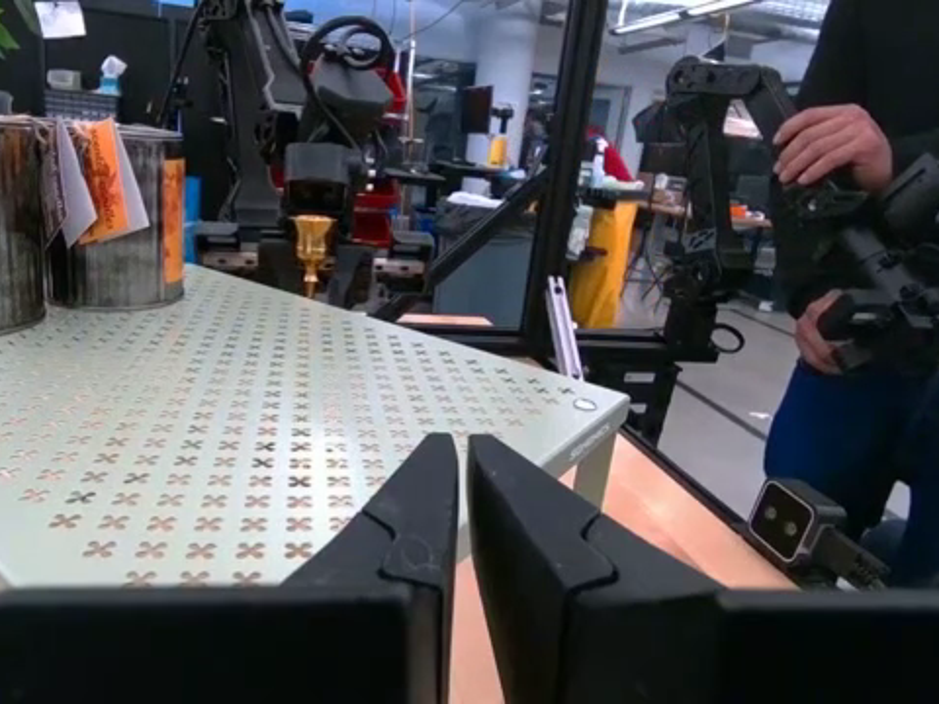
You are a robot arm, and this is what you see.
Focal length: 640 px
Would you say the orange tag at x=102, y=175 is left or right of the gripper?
The orange tag at x=102, y=175? left.
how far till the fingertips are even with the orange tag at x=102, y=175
20.6 centimeters from the fingertips.
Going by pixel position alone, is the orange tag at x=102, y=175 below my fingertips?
No.
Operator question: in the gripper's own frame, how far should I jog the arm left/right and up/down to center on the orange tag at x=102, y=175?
Shift 15.2 centimeters left and 3.6 centimeters up.
